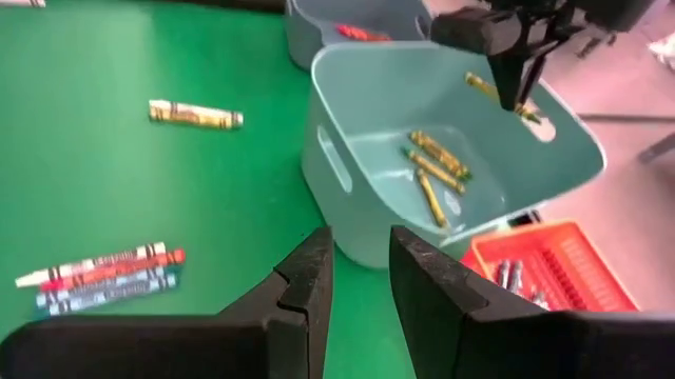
> Give the depth of point x=322, y=231 relative to the camera.
Approximately 0.101 metres.
> Depth reading at point x=621, y=147?
2.344 metres, roughly.
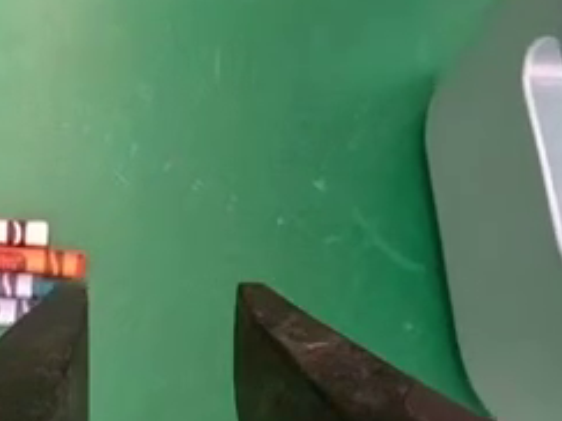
> Give the depth of point x=15, y=156 relative to the camera.
Approximately 0.257 metres.
> Depth reading at point x=509, y=172?
0.234 metres, roughly.
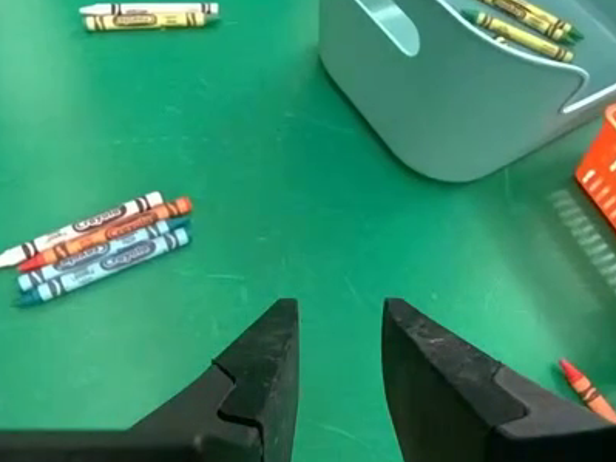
> Give the depth of point x=406, y=362 relative to the camera.
Approximately 0.088 metres.
> Depth reading at point x=224, y=408?
0.062 metres, roughly.
